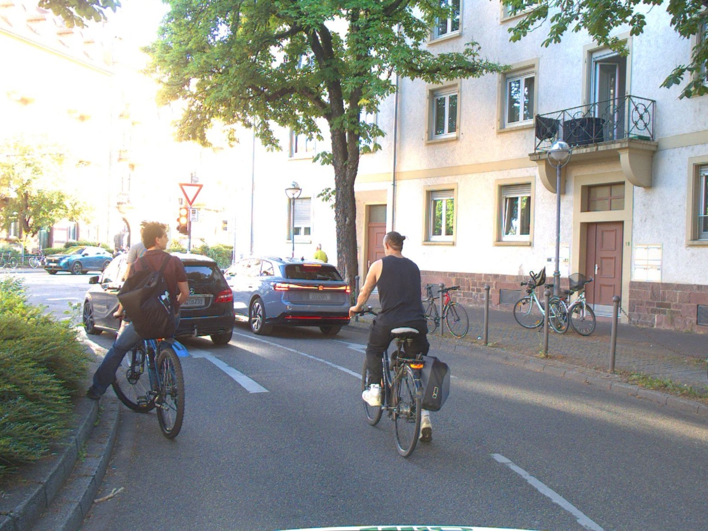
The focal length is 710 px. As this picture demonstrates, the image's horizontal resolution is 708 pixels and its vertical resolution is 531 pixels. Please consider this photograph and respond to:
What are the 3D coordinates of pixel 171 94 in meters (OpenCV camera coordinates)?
(-4.80, -4.30, 18.98)

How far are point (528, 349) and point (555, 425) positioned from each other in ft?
18.0

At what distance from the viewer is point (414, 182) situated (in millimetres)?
23001

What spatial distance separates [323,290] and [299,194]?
13.3 m

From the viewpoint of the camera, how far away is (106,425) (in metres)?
6.20

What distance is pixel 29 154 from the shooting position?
48.6m

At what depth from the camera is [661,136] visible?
51.3 ft

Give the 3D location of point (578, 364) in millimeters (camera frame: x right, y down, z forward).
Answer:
(3339, 1408, 10546)

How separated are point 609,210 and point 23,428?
15033mm

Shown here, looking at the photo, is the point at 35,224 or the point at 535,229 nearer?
the point at 535,229

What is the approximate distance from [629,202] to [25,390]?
14573mm

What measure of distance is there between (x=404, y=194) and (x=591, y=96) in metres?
7.34

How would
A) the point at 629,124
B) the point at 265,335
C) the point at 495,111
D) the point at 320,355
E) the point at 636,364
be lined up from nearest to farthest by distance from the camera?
the point at 636,364, the point at 320,355, the point at 265,335, the point at 629,124, the point at 495,111

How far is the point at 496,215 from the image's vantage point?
66.5ft

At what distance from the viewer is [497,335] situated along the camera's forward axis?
46.6 ft

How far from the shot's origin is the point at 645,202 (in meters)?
16.0

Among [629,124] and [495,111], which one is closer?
[629,124]

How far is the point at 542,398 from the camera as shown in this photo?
830cm

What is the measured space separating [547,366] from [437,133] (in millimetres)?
13286

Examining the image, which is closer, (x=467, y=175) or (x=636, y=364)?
(x=636, y=364)

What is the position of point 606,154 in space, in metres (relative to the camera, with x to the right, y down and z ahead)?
(5.90, -2.48, 16.52)

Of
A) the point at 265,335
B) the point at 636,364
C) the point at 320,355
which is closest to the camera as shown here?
the point at 636,364

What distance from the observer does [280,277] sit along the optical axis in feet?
46.0
